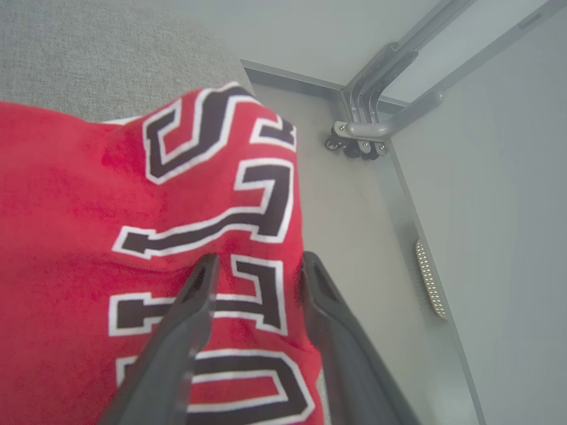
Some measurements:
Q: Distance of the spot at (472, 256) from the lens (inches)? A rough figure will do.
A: It's roughly 22 inches from the lens.
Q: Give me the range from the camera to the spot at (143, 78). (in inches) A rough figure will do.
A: Roughly 8 inches from the viewpoint.
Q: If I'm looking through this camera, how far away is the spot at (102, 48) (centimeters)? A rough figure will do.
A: Somewhere near 19 centimeters.
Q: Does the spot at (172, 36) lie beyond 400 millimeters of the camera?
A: no
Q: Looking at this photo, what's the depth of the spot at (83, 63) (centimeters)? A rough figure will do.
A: 18 centimeters or so.
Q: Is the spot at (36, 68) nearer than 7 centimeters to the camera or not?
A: no
